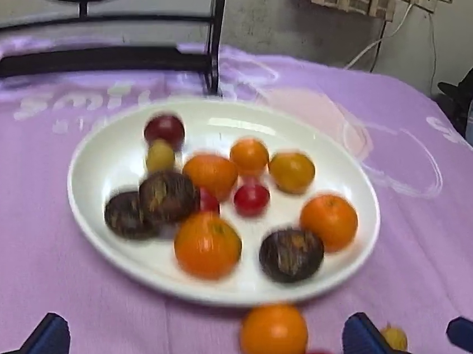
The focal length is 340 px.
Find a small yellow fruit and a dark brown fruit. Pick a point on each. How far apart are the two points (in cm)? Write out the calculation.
Small yellow fruit: pixel (161, 158), depth ~ 28.8 cm
Dark brown fruit: pixel (292, 254), depth ~ 21.6 cm
Offset in the image plane ~ 12.0 cm
Depth offset = 28.8 - 21.6 = 7.2 cm
Distance = sqrt(offset in the image plane**2 + depth offset**2) = sqrt(12.0**2 + 7.2**2) = 14.0 cm
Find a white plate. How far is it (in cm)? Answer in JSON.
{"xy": [109, 161], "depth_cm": 29.7}
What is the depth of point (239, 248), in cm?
22.0
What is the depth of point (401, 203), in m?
0.32
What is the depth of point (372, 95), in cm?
49.0
